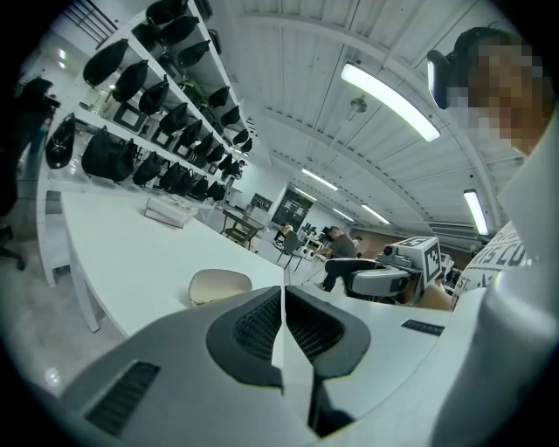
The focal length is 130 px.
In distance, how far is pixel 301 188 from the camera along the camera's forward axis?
425.3 cm

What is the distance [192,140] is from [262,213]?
2205mm

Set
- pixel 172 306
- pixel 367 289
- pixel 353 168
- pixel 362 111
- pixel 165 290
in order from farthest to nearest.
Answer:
pixel 353 168
pixel 362 111
pixel 165 290
pixel 172 306
pixel 367 289

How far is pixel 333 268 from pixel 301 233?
4185 mm

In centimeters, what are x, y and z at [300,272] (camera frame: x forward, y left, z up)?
(295.3, -46.4, -119.0)

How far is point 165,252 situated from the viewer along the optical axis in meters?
0.313

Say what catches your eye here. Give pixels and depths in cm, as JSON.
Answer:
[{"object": "case", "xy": [218, 285], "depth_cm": 28.7}]

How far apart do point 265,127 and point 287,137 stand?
2.114 ft

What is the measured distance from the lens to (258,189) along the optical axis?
13.606 feet

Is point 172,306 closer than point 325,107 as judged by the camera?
Yes

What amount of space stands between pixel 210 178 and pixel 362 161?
2868mm

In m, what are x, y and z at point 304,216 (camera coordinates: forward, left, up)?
(4.321, -0.802, 0.172)

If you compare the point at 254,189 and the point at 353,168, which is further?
the point at 254,189

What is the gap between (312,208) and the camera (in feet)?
14.418

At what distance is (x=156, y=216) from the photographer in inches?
16.45

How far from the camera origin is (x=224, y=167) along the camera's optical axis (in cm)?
162.4

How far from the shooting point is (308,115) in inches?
82.10

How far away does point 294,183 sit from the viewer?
424.5 cm
